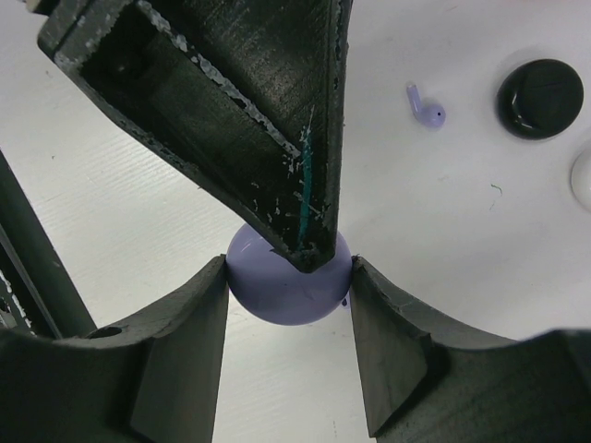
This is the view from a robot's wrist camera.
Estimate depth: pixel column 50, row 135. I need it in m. 0.256
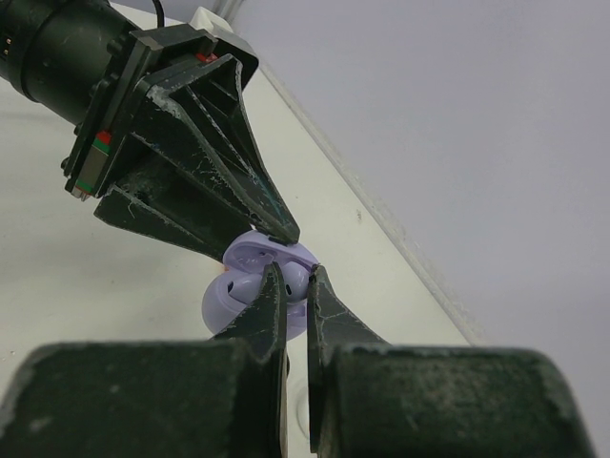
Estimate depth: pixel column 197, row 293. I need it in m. 0.340
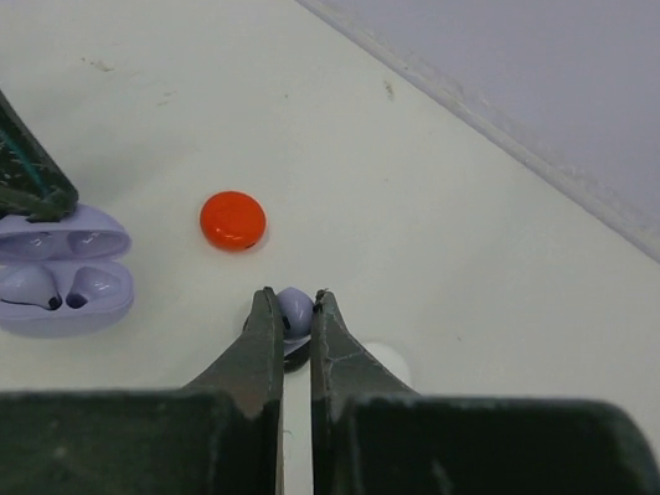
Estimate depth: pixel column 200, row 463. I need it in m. 0.031
